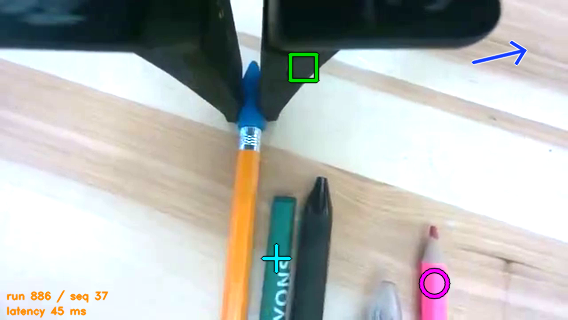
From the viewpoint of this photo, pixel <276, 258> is 9 centimeters away.
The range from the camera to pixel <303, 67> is 7 centimeters.
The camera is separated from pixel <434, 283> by 9 centimeters.
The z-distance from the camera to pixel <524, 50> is 12 centimeters.
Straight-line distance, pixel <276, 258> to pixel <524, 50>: 13 centimeters.
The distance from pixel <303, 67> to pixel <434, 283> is 7 centimeters.
